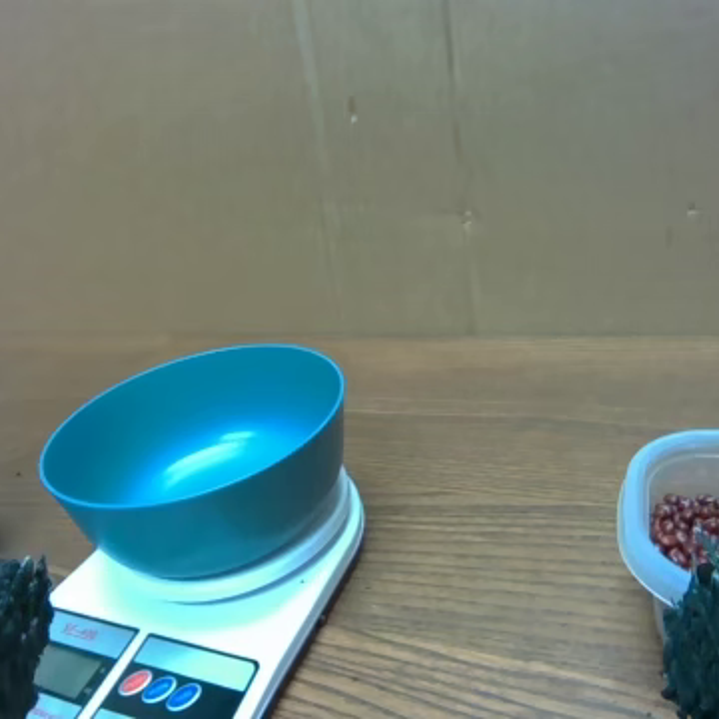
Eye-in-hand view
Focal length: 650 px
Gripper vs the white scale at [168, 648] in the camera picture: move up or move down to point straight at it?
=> Down.
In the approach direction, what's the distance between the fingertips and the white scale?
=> Approximately 15.3 cm.
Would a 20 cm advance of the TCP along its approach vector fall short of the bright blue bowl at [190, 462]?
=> Yes.
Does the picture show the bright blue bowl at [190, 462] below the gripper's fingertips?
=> No.
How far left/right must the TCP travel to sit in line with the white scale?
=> 9.8 cm to the left.
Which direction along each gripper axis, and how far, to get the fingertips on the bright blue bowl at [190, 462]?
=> 11.9 cm to the left, then 16.6 cm down, then 28.3 cm forward.
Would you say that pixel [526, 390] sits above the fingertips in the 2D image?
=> Yes.
